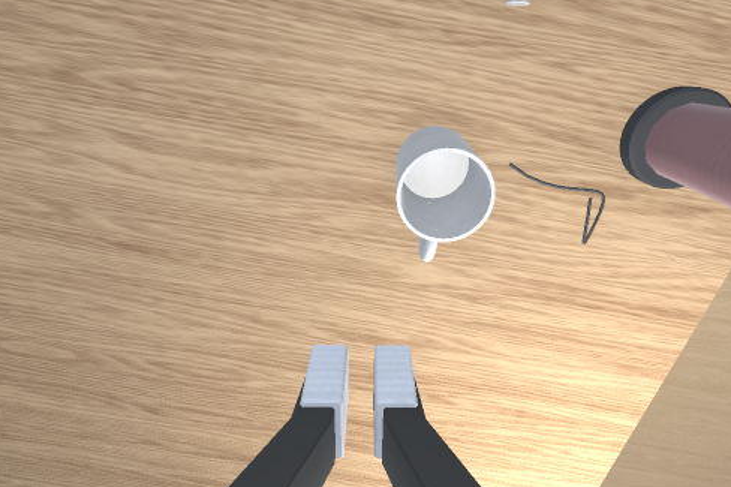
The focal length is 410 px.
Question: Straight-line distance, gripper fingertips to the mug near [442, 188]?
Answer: Approximately 33.0 cm

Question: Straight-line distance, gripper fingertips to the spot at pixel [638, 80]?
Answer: Approximately 39.7 cm

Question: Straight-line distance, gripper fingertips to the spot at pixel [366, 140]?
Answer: Approximately 32.6 cm

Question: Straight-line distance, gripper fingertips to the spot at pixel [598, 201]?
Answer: Approximately 39.3 cm

